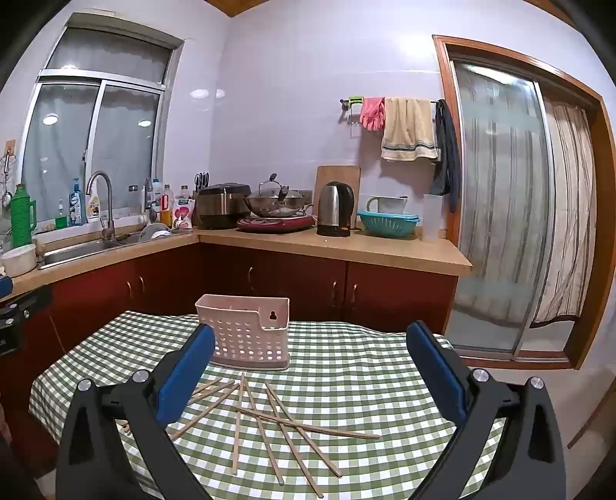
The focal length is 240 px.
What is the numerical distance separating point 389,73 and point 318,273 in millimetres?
1209

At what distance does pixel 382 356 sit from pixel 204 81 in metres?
2.132

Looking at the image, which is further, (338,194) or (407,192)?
(407,192)

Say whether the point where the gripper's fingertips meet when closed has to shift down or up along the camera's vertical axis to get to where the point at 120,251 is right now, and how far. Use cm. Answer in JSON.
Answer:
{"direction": "up", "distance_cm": 6.9}

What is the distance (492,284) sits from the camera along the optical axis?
3.952 feet

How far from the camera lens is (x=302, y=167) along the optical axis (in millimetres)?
1349

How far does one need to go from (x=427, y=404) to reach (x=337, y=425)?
6.97 inches

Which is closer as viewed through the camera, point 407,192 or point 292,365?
point 292,365

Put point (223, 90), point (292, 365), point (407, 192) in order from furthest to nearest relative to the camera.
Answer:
point (223, 90) → point (407, 192) → point (292, 365)

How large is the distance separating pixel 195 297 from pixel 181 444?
0.901 m

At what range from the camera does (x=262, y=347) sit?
1.448ft

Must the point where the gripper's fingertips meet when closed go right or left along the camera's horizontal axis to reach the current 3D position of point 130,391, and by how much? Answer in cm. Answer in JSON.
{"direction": "left", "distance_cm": 6.5}

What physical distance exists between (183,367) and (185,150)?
1.801 m

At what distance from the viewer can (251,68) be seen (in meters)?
1.317

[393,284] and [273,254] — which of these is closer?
[393,284]

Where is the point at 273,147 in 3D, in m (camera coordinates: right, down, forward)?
(-0.236, -0.733, 1.398)

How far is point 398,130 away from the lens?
39.34 inches

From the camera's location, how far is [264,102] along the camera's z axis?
1.348 metres

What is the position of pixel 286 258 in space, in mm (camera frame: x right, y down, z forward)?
(-86, -7, 870)

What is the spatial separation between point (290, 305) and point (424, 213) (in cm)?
69.0

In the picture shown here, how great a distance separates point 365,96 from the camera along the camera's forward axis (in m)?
1.083

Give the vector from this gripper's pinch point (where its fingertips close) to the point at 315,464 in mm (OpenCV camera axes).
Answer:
(8, 251, 113)

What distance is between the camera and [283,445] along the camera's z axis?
27.7 cm

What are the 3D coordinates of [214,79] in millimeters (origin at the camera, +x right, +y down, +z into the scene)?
(-802, -1532, 1438)

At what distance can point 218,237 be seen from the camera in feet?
3.250

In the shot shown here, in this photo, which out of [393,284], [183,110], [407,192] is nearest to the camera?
[393,284]

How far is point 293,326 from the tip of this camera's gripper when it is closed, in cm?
54.8
